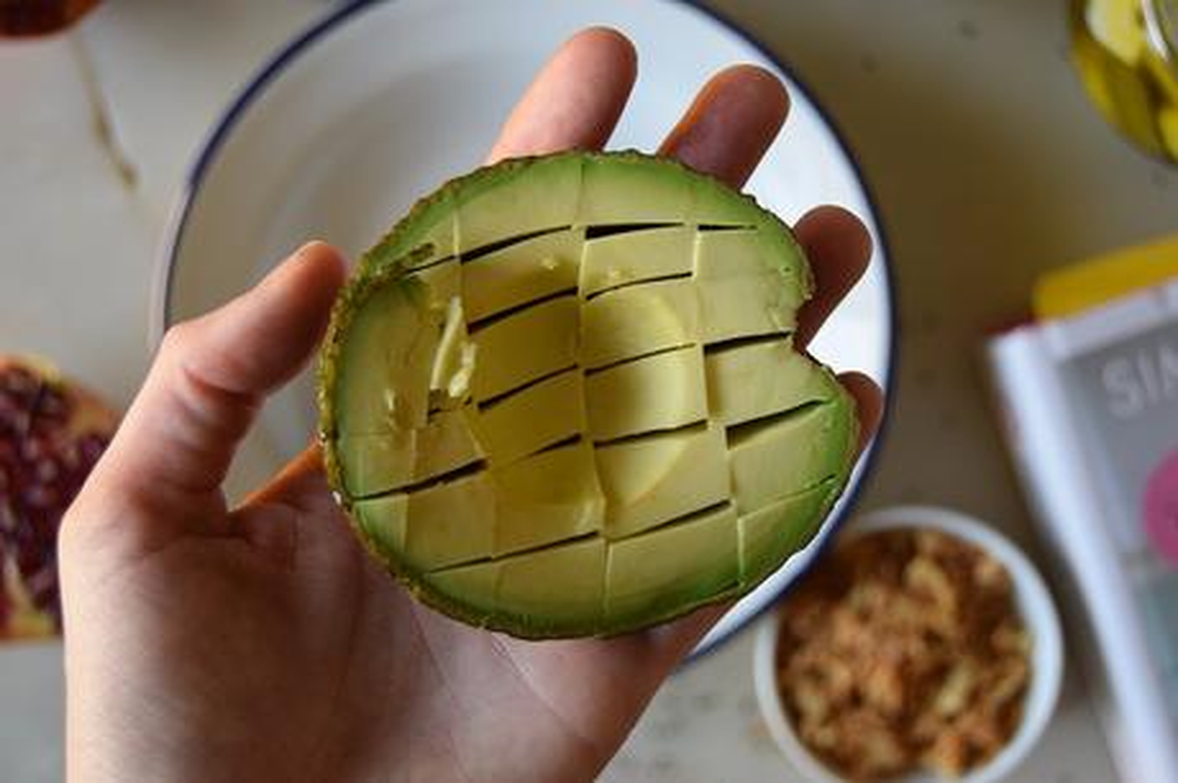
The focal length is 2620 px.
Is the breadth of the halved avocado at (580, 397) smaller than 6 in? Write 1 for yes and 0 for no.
1
